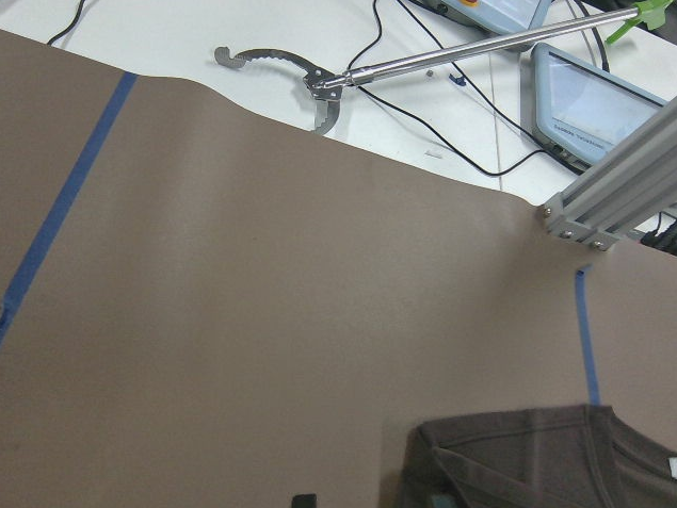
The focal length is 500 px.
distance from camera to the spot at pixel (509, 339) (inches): 14.8
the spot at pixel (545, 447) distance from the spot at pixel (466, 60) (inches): 23.1
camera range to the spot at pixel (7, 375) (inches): 10.1
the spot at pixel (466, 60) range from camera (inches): 29.3
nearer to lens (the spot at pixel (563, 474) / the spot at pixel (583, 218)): spot at pixel (563, 474)
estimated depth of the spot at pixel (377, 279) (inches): 14.3
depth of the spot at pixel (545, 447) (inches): 13.4
